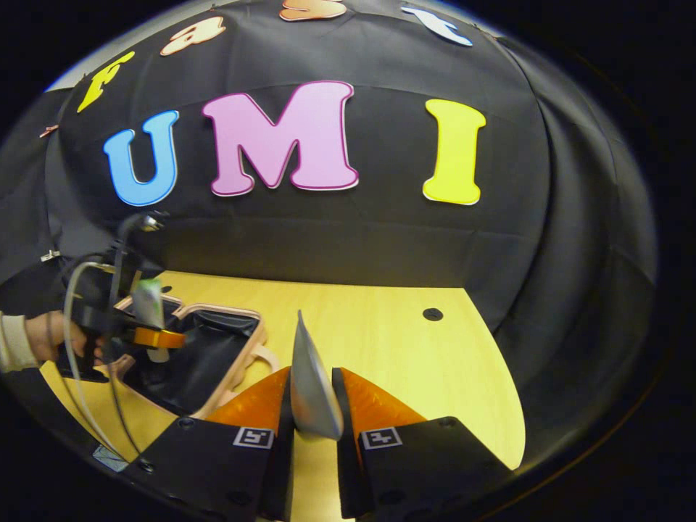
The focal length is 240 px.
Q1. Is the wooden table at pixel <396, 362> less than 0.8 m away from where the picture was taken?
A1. Yes

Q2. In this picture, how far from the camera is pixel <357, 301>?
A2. 63.1 cm

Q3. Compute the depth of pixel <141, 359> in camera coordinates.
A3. 28.2 cm

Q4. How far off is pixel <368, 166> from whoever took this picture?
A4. 48.5 cm

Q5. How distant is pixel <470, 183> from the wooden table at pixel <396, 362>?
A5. 50.6 cm

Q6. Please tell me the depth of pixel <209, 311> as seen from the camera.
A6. 47.4 cm

